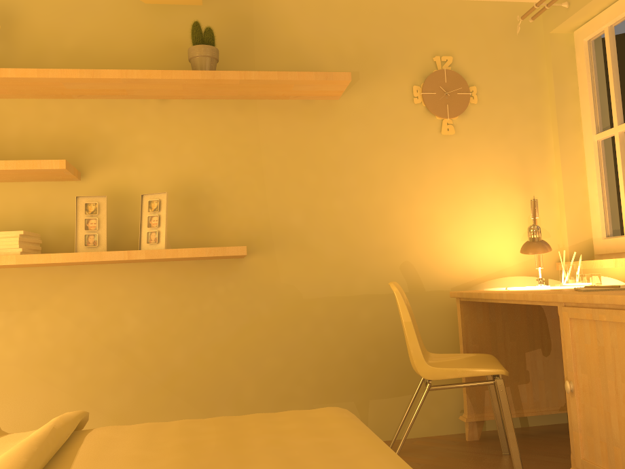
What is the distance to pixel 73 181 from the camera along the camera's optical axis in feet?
9.41

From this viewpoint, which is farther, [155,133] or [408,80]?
[408,80]

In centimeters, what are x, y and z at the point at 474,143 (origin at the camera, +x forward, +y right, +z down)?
(322, 87, -49)

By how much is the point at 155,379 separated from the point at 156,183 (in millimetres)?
935

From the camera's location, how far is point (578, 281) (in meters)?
2.87

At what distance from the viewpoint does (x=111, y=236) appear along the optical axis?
9.43 feet

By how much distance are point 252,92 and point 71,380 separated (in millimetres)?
1596

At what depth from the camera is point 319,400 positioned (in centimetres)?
297

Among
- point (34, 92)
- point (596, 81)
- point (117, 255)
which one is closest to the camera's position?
point (117, 255)

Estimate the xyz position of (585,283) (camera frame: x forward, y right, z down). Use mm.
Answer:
(2824, 1285, 228)

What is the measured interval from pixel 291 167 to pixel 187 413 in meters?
1.29

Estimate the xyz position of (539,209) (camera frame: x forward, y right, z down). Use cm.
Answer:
(325, 123, -13)

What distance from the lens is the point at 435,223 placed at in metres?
3.14

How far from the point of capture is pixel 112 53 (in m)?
2.95

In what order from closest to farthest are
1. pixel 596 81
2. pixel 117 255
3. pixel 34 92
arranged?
pixel 117 255, pixel 34 92, pixel 596 81

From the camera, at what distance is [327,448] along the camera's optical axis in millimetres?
1378

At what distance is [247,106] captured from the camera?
3.04 m

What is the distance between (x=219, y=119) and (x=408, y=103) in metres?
0.99

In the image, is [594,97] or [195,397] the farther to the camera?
[594,97]

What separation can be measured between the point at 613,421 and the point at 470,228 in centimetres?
147

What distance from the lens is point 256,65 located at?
120 inches

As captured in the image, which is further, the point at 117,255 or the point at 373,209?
the point at 373,209

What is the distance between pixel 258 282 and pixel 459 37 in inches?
67.5
